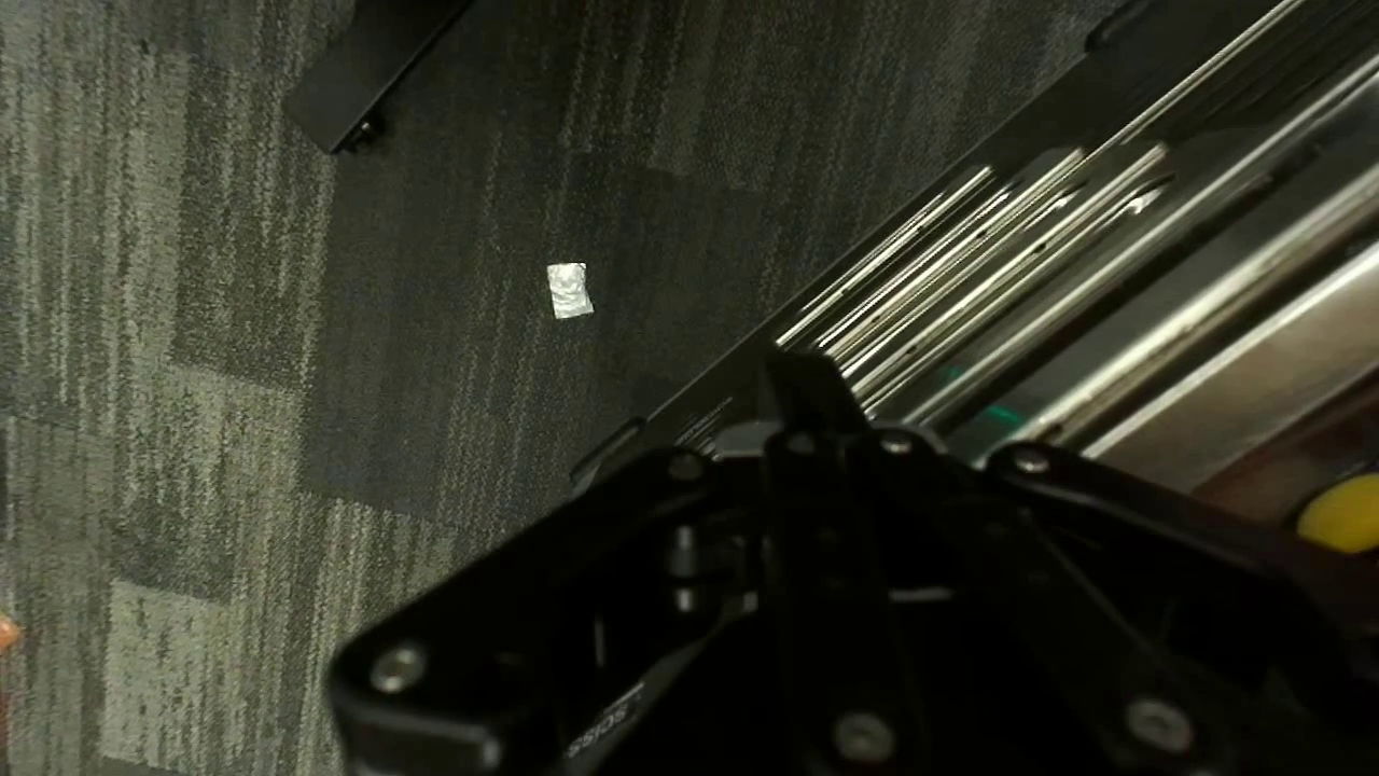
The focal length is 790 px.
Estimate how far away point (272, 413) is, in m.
1.123
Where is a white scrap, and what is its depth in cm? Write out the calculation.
Pixel: (570, 290)
Endpoints: (564, 263), (575, 317)
Size in the image = √((575 - 564)² + (317 - 263)²) = 55 px
Real size ≈ 7.3 cm
Depth = focal length × real size / size in the image = 790 × 7.3 / 55 = 104.9 cm
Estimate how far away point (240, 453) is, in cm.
114.0
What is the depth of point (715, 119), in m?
1.008
